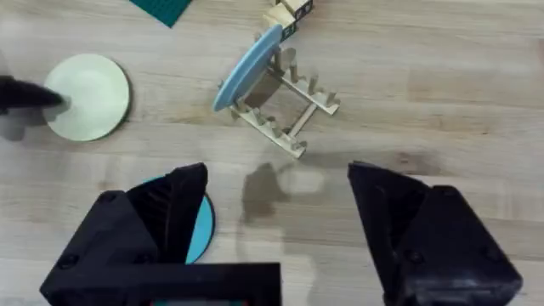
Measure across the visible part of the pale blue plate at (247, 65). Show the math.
True span: about 10.3 cm
Edge pixels: (215, 111), (281, 29)
Apparent span = sqrt((281 - 215)^2 + (111 - 29)^2) = 105 px
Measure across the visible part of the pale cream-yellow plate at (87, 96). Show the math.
True span: about 11.7 cm
Edge pixels: (86, 53), (89, 140)
Apparent span = sqrt((89 - 86)^2 + (140 - 53)^2) = 87 px
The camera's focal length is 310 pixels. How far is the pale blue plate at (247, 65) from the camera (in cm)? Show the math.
Distance = focal length * true span / apparent span = 310 * 10.3 / 105 = 30.4 cm
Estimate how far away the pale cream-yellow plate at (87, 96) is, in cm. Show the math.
Distance = focal length * true span / apparent span = 310 * 11.7 / 87 = 41.7 cm
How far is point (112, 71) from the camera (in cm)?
40.6
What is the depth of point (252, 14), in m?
0.410
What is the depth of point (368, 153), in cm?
38.2
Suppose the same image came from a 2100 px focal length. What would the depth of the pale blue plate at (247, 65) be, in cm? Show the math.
Distance = focal length * true span / apparent span = 2100 * 10.3 / 105 = 206.0 cm
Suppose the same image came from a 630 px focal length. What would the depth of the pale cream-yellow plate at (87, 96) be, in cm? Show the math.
Distance = focal length * true span / apparent span = 630 * 11.7 / 87 = 84.7 cm
